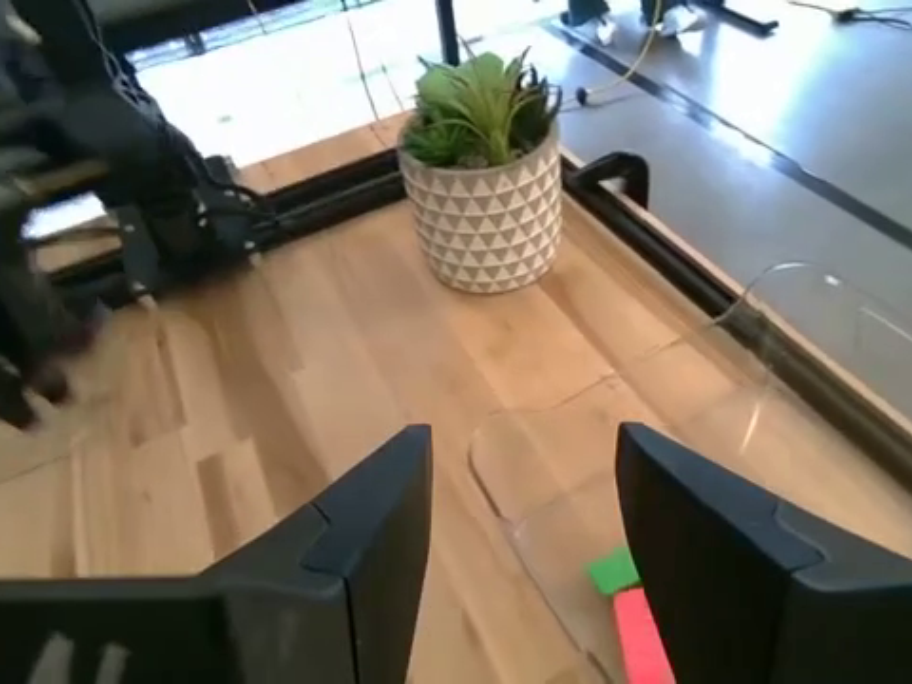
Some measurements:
1. From where this photo was taken, how far away is the pink eraser? In metres, please. No need to be exact.
Its depth is about 0.34 metres.
2. Identify whether the pink eraser is left or right of the gripper in the image.
Right, no doubt.
